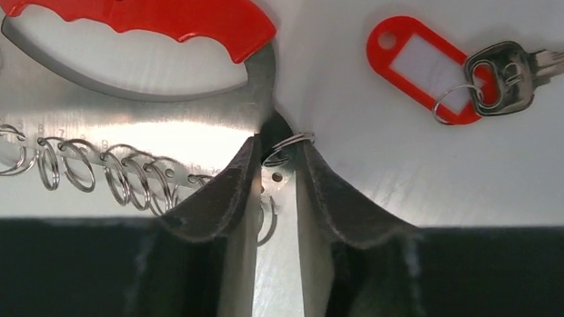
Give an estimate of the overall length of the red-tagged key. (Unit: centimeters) about 4.2 cm
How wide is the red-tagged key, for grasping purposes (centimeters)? about 2.2 cm
